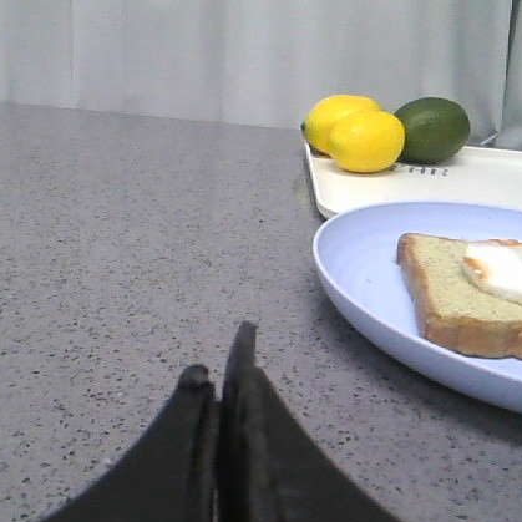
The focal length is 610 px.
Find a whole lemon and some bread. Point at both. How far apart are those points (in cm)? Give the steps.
Whole lemon: pixel (366, 140), depth ~ 55.3 cm
Bread: pixel (462, 318), depth ~ 28.4 cm
Difference in the image plane ~ 14.1 cm
Depth difference = 55.3 - 28.4 = 26.9 cm
Straight-line distance = sqrt(difference in the image plane**2 + depth difference**2) = sqrt(14.1**2 + 26.9**2) = 30.4 cm
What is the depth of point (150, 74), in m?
0.741
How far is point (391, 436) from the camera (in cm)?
23.8
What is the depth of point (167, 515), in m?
0.068
